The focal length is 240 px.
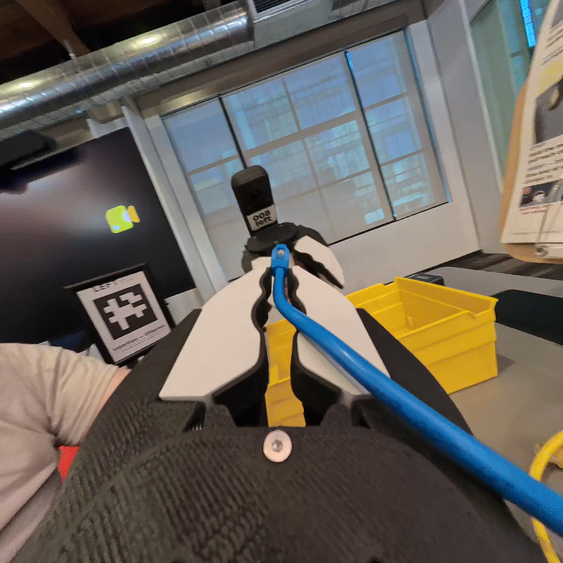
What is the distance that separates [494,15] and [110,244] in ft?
13.192

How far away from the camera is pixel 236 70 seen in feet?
8.518

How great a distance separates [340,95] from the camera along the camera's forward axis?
9.204 feet

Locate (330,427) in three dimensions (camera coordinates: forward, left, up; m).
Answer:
(0.054, -0.011, -0.033)

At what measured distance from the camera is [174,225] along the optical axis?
2604 millimetres

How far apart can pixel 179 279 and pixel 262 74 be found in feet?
8.681

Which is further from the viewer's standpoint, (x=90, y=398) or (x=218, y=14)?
(x=218, y=14)

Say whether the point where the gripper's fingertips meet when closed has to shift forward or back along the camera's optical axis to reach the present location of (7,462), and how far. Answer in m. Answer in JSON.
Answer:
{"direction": "forward", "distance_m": 0.132}

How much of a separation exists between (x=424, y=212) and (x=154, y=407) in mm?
3528

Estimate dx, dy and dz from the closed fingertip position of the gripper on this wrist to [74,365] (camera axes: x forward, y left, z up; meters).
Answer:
(0.213, 0.313, -0.134)

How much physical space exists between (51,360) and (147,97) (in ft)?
10.939

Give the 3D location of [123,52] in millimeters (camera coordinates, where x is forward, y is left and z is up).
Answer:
(1910, 1282, 1848)

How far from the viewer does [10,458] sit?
0.280 metres

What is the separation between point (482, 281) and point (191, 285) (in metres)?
1.351

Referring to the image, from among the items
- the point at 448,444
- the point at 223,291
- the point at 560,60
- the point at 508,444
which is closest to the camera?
the point at 448,444

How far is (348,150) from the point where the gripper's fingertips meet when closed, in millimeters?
3288

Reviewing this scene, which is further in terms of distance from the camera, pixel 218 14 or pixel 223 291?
pixel 218 14

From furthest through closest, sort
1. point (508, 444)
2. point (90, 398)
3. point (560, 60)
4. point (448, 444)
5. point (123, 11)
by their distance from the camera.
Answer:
point (123, 11)
point (90, 398)
point (560, 60)
point (508, 444)
point (448, 444)

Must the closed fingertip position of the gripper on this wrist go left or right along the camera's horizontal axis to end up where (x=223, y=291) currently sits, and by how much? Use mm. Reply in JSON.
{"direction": "left", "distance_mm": 24}

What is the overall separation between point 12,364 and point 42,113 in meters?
2.852

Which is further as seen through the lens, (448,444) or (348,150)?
(348,150)

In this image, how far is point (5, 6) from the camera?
184.2 cm

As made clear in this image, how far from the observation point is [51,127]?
2569mm

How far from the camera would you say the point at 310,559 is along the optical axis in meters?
0.037

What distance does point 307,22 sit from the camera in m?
2.045

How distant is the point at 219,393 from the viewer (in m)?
0.065

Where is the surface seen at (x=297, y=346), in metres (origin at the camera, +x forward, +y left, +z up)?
(0.079, -0.005, -0.022)
